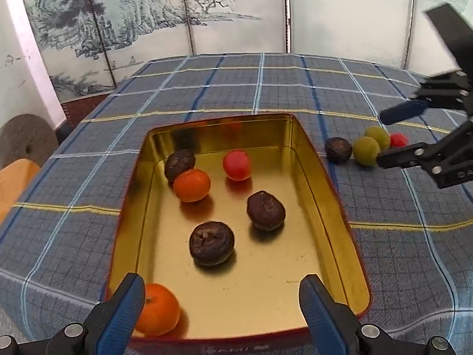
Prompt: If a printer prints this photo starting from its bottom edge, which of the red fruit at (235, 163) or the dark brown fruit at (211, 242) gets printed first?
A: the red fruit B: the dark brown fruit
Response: B

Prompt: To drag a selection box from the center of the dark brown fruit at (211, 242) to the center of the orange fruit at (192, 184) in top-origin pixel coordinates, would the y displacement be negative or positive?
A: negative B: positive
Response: A

